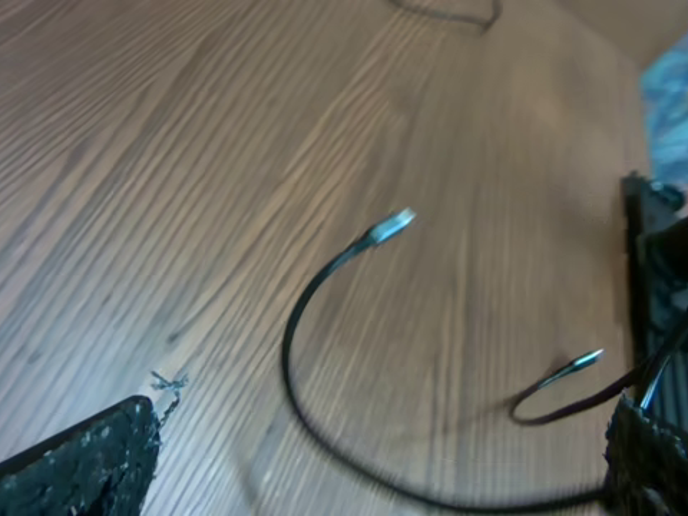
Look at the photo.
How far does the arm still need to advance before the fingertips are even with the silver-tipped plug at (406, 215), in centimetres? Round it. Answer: about 31 centimeters
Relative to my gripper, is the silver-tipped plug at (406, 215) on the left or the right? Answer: right
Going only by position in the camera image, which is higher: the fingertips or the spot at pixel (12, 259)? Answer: the spot at pixel (12, 259)
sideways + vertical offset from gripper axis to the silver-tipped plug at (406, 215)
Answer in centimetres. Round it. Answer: 1 centimeter right and 7 centimeters down
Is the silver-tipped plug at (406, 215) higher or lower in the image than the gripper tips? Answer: higher
